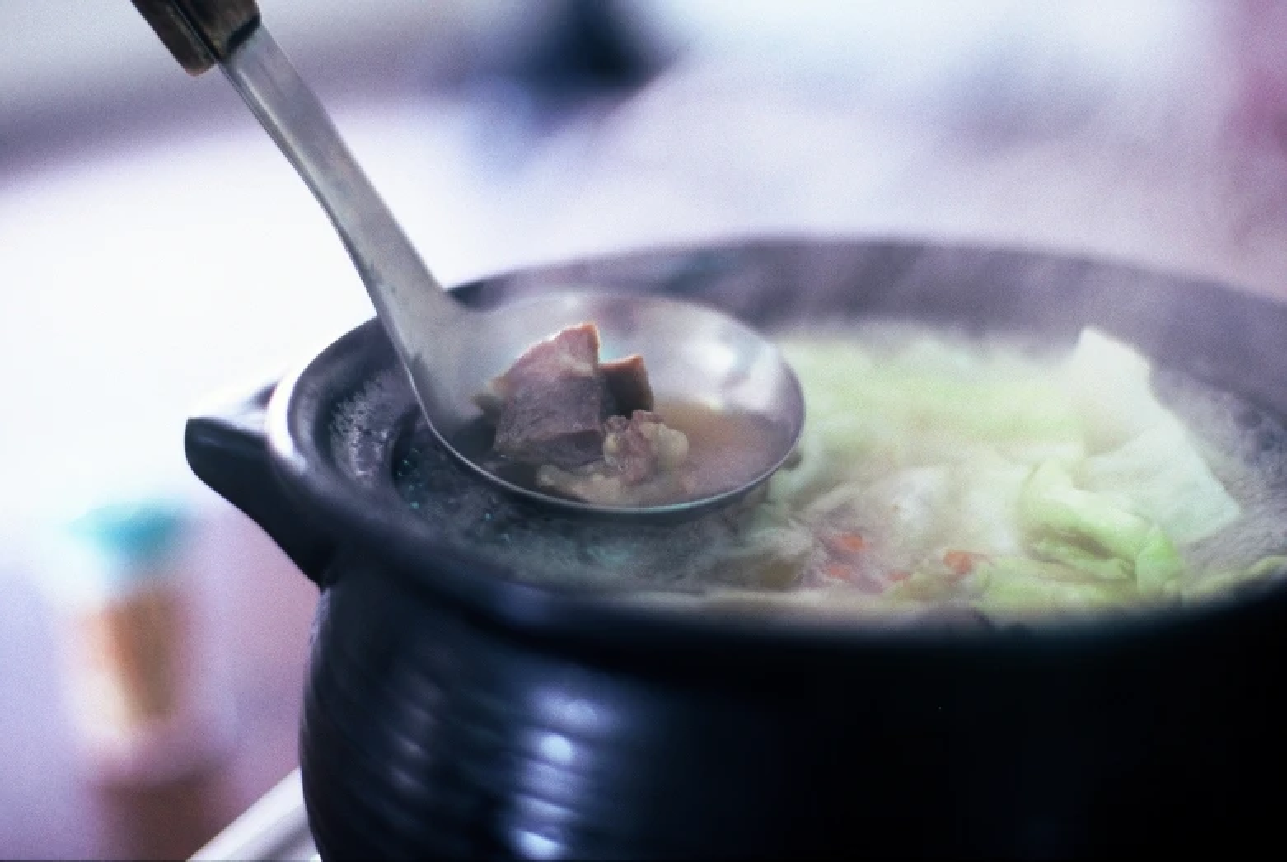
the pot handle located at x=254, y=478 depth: 45.6 cm
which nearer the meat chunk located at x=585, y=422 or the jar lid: The meat chunk
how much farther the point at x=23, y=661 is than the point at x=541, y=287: 13.5 cm
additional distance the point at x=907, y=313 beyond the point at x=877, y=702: 23.0 cm
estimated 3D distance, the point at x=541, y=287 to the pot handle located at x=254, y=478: 13.2 cm
